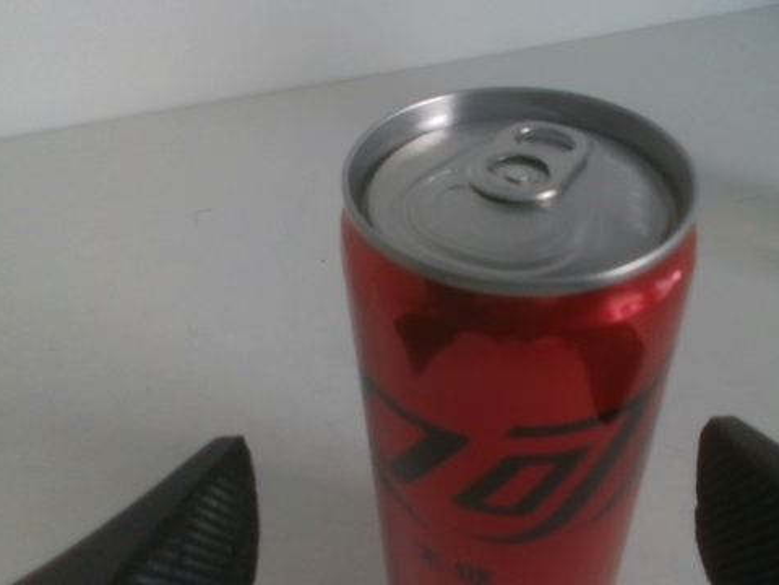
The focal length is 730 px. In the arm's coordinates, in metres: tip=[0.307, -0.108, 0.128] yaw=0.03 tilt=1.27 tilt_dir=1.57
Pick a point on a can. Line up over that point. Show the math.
Can: at (518, 325)
Spot straight below the gripper: (482, 483)
Gap right in the picture ≈ 0.003 m
Gap up in the picture ≈ -0.002 m
Picture right, in the arm's axes = (cos(yaw), sin(yaw)) = (cos(0.03), sin(0.03)) = (1.000, 0.030)
Picture up, in the arm's axes = (-sin(yaw), cos(yaw)) = (-0.030, 1.000)
Move = gap right × picture right + gap up × picture up = 0.003 × (1.000, 0.030) + (-0.002) × (-0.030, 1.000) = (0.003, -0.002) m
Target = tip + move = (0.307, -0.108) + (0.003, -0.002) = (0.310, -0.110) m
Length of the move = √(0.003² + (-0.002)²) = 0.004 m
Lined up before moving (within 0.02 m)? 0.004 < 0.02, so yes
